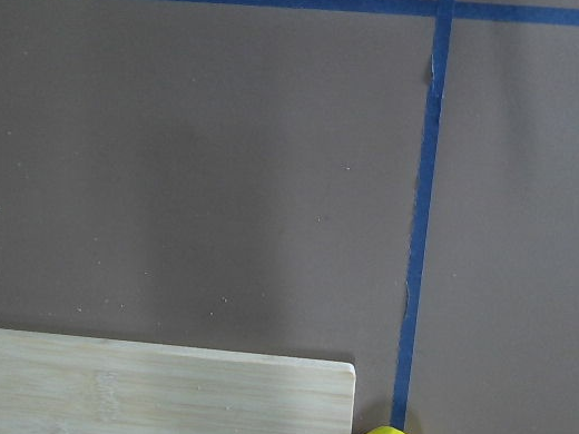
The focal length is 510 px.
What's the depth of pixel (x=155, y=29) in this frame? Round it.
34 cm
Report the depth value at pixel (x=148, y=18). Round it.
34 cm
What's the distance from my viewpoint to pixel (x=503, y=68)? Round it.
33 cm
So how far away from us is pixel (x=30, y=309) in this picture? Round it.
37 cm
